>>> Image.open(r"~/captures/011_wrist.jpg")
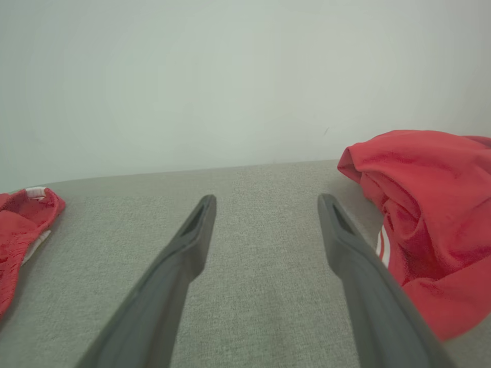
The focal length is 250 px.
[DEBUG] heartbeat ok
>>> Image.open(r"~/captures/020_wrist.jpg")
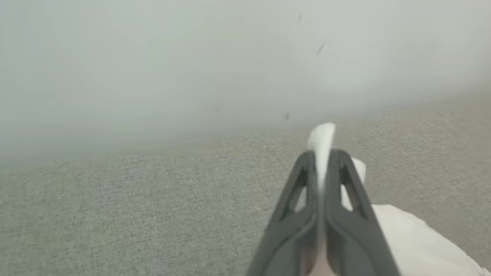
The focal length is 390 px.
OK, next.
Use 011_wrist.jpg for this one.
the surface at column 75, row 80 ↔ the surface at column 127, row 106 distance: 9.4 cm.
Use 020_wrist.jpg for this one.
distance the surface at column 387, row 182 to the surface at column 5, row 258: 24.4 cm.
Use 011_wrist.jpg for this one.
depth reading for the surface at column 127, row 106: 50.3 cm.
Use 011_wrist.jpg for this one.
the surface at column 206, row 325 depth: 17.2 cm.
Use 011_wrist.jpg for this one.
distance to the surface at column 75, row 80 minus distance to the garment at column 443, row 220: 29.9 cm.
